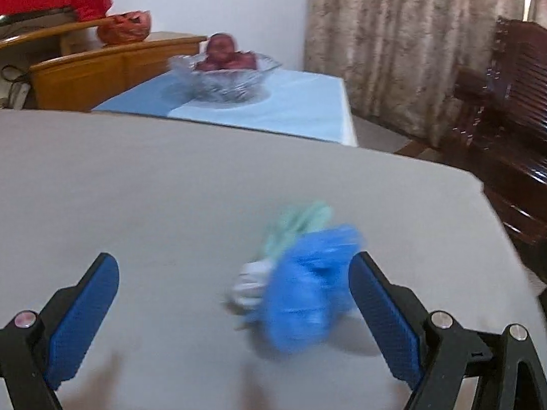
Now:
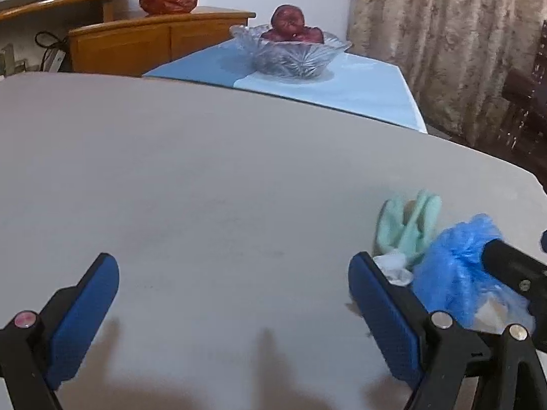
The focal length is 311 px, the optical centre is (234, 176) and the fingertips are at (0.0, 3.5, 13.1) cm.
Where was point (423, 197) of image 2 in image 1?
[310, 208]
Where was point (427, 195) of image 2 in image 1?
[316, 206]
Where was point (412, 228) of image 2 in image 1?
[293, 237]
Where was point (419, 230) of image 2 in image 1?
[298, 238]
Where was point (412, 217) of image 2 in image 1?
[294, 227]
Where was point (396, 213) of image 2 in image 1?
[281, 224]
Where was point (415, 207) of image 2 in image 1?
[299, 218]
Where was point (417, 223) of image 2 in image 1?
[300, 232]
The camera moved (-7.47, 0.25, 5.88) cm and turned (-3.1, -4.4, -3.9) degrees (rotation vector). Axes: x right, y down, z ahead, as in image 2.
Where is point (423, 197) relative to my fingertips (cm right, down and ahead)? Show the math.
Match in image 1: (310, 208)
Lens distortion: too large to triangulate
Estimated depth ≈ 25.4 cm
Right of the camera ≈ 17.8 cm
Down from the camera ≈ 2.1 cm
Offset = (right, down, depth) - fingertips = (17.8, 2.1, 25.4) - (0.0, 3.5, 13.1) = (17.8, -1.4, 12.3) cm
Would closing now pinch that exact spot? no
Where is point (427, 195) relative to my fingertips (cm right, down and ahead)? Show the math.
Match in image 1: (316, 206)
Lens distortion: too large to triangulate
Estimated depth ≈ 25.7 cm
Right of the camera ≈ 18.5 cm
Down from the camera ≈ 1.9 cm
Offset = (right, down, depth) - fingertips = (18.5, 1.9, 25.7) - (0.0, 3.5, 13.1) = (18.5, -1.6, 12.6) cm
Would closing now pinch that exact spot? no
